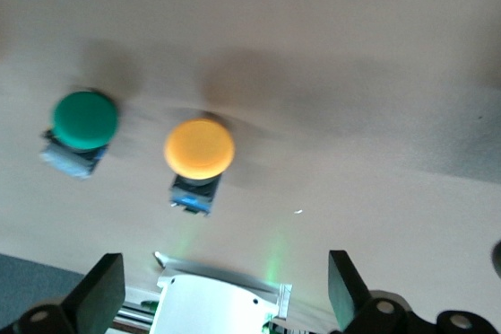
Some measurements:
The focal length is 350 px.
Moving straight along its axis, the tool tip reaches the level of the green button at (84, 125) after 5.4 centimeters.
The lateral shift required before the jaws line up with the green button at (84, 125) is 9.1 centimeters to the left.
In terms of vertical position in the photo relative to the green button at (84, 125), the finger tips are further down.
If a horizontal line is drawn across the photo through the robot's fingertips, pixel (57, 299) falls below it.
